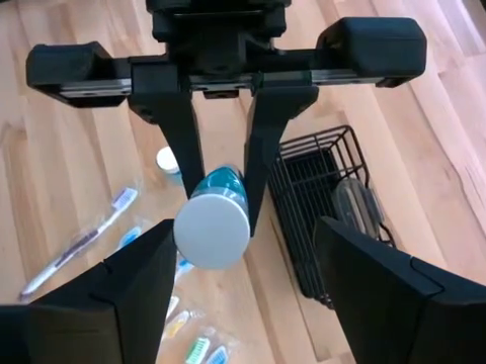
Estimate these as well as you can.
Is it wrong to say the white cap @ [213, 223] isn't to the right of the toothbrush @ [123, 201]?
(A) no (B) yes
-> B
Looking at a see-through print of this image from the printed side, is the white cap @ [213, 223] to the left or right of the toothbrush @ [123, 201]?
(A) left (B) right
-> B
